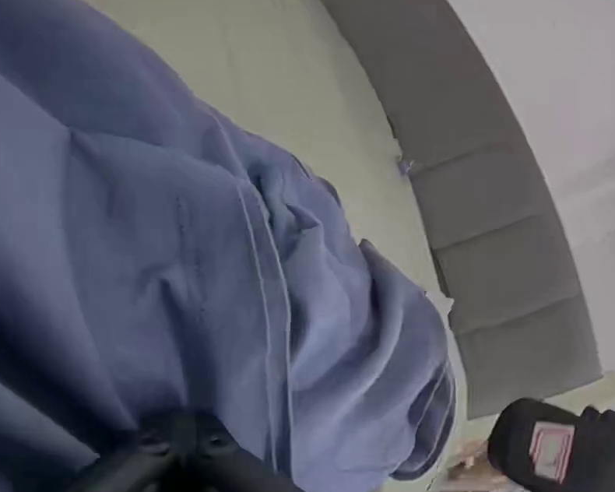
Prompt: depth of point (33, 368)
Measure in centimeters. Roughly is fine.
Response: Roughly 8 centimeters from the viewpoint.

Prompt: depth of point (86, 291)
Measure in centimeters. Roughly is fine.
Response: Roughly 10 centimeters from the viewpoint.

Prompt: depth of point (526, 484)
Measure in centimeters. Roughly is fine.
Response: Roughly 15 centimeters from the viewpoint.

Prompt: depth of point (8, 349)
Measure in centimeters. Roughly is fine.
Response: Roughly 8 centimeters from the viewpoint.

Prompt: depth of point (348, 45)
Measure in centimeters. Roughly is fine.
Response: Roughly 98 centimeters from the viewpoint.

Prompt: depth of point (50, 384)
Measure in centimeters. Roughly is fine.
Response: Roughly 8 centimeters from the viewpoint.

